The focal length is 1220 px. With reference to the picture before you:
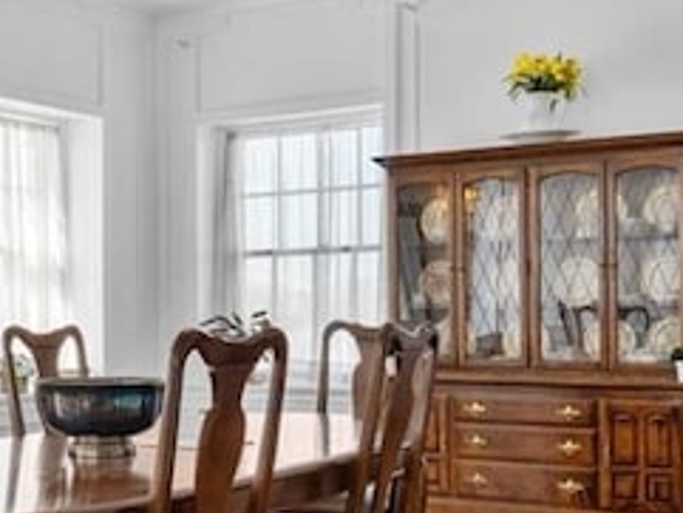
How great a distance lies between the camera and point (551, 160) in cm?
610

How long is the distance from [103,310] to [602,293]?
280 centimetres

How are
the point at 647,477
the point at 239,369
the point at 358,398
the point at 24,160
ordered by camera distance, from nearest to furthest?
1. the point at 239,369
2. the point at 358,398
3. the point at 647,477
4. the point at 24,160

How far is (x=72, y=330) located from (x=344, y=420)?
41.2 inches

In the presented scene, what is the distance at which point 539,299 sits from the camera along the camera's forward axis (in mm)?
6101

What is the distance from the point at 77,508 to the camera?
88.1 inches

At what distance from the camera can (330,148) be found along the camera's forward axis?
23.7ft

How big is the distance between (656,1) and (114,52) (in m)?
3.00

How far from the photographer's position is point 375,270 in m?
7.03

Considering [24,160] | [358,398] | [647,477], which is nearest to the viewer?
[358,398]

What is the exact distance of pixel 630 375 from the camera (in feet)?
19.2

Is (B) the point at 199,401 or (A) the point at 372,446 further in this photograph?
(B) the point at 199,401

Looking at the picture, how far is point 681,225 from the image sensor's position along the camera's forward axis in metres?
5.90

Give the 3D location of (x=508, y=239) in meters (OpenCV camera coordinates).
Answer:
(0.81, -0.08, 6.21)

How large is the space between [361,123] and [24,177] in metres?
1.95

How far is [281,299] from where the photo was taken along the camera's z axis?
23.9ft

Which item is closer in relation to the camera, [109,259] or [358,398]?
[358,398]

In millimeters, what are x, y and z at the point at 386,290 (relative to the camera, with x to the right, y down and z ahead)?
(237, 188, 6718)

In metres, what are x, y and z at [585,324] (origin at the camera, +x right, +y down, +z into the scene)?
(1.15, 0.33, 6.03)

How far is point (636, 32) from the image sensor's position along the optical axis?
6.35m

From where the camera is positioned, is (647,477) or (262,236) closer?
(647,477)

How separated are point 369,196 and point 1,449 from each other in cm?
409

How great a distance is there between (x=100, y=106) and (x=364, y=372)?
3.20 meters
